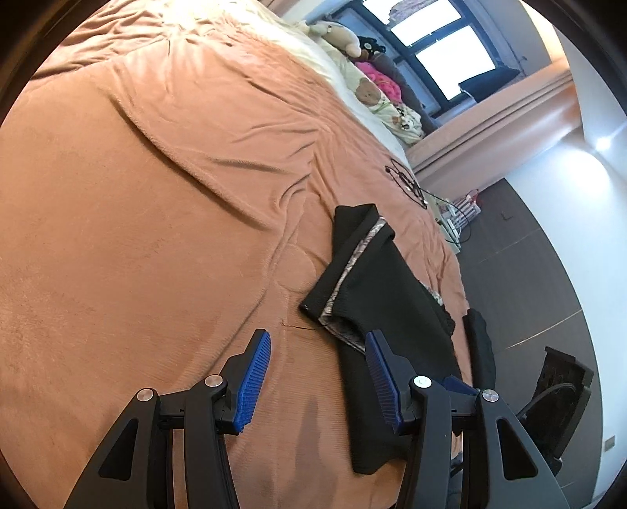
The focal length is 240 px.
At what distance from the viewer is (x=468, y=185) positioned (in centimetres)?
151.4

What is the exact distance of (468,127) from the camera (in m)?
1.196

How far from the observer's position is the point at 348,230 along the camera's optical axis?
0.283m

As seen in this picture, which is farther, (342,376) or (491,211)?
(491,211)

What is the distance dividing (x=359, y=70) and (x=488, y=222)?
1.442 meters

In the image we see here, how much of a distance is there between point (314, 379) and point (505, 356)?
1590 millimetres

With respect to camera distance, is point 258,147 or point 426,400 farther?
point 258,147

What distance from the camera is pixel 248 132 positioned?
0.262 metres

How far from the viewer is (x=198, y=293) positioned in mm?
140

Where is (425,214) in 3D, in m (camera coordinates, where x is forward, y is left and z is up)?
(0.764, -0.381, 0.188)

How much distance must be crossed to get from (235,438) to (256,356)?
0.074 metres

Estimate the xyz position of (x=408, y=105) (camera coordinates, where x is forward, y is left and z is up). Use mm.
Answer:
(1367, -672, 1186)

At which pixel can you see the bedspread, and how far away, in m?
(156, 195), 0.141 m

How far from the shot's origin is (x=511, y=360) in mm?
1054

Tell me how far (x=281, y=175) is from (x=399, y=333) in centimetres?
22.5

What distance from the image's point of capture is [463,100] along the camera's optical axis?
166.2 cm

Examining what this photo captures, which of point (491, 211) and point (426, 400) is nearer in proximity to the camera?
point (426, 400)

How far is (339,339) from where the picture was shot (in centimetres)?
21.0
